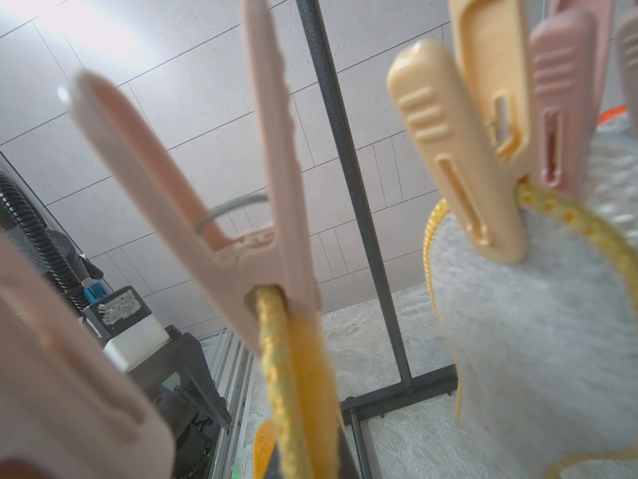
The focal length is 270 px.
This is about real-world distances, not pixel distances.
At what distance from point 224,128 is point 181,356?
427 mm

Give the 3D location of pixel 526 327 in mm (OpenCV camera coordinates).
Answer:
(70, 28, 92)

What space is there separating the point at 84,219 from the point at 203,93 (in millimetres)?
404

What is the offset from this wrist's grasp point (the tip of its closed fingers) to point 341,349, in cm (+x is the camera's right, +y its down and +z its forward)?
(4.9, 15.7, 45.1)

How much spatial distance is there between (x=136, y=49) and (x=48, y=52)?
166mm

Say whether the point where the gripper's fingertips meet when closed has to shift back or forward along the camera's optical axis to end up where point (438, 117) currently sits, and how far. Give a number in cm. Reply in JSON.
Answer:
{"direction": "back", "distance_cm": 2.6}

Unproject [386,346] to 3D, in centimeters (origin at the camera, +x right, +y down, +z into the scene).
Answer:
(13.0, 19.5, 51.5)

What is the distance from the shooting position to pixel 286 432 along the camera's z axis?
0.203ft

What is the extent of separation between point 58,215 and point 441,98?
2.752ft

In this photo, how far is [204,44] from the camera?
489mm

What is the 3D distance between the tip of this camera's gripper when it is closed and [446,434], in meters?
0.376

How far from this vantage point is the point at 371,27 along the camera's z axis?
19.24 inches

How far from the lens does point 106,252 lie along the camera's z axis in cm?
64.4

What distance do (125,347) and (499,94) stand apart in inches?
9.31

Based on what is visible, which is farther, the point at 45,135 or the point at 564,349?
the point at 45,135

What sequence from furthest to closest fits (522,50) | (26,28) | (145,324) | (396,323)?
(26,28) → (396,323) → (145,324) → (522,50)

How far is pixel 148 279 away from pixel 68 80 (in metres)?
0.418

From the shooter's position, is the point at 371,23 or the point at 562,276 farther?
the point at 371,23

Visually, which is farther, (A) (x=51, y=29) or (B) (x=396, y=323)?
(A) (x=51, y=29)

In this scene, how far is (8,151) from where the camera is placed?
0.549 meters

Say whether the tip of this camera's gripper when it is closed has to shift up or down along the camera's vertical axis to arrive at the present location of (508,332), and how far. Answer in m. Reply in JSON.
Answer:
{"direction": "up", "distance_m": 0.024}

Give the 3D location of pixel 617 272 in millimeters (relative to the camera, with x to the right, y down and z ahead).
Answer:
(76, 8, 71)

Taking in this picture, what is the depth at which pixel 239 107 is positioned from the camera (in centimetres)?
52.9

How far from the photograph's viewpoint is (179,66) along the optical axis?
1.642 feet

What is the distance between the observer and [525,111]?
74mm

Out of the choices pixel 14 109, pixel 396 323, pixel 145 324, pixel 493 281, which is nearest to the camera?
pixel 493 281

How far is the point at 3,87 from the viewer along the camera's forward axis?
1.660ft
